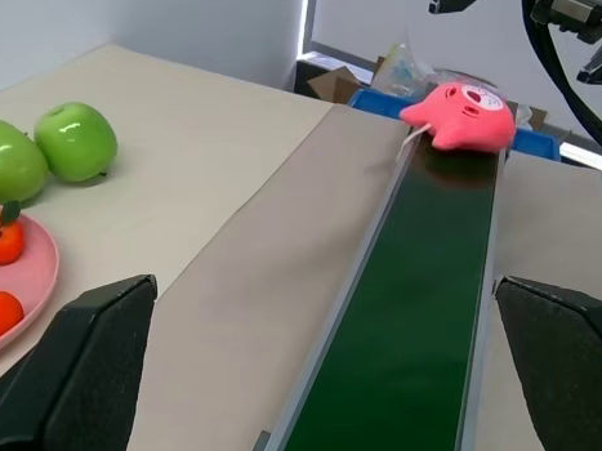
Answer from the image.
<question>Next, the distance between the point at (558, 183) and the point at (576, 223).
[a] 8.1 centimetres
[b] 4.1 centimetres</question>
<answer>a</answer>
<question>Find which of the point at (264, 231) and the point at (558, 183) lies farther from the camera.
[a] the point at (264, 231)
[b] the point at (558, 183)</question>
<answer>b</answer>
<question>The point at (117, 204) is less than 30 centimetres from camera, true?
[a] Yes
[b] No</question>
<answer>b</answer>
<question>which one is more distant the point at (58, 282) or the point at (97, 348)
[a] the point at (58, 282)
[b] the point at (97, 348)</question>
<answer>a</answer>
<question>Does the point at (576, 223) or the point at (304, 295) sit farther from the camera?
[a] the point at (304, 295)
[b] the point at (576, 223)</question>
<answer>b</answer>
